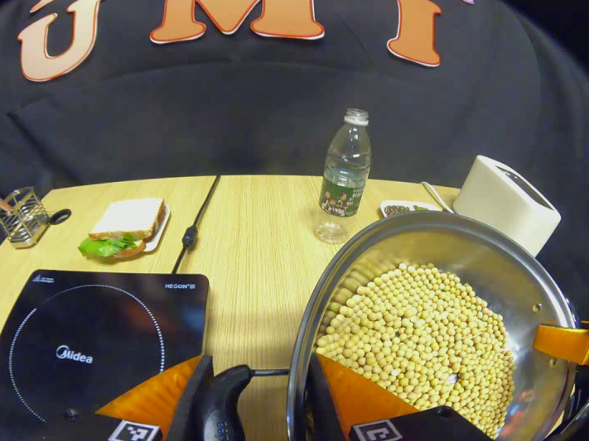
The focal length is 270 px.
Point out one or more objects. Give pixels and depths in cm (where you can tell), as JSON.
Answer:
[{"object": "round light wooden table", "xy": [254, 261], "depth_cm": 35.8}, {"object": "curved black side handle", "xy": [221, 435], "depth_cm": 6.7}, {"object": "round stainless-steel pot", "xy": [453, 277], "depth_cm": 21.8}, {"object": "flat black glass induction cooktop", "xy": [97, 343]}]

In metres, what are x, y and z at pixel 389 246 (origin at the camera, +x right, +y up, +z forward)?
(0.075, -0.021, 0.197)

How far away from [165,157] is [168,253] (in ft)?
1.170

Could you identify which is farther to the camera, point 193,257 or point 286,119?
point 286,119

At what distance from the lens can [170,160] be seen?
59.6 cm

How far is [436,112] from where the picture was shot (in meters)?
0.593

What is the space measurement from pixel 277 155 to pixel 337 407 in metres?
0.620

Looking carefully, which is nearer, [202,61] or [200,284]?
[200,284]

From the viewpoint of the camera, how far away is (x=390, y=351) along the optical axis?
0.533 feet

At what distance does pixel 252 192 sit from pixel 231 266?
0.231 m

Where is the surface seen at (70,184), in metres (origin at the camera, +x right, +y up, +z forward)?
(-0.643, 0.150, 0.567)

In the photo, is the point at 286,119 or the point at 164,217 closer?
the point at 164,217

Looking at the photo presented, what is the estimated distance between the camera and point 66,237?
368 millimetres

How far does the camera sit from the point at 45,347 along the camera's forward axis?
143mm

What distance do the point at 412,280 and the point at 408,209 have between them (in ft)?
1.078

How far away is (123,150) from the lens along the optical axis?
1.815 ft

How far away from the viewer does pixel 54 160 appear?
502 mm

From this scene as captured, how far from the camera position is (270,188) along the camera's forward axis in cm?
55.6
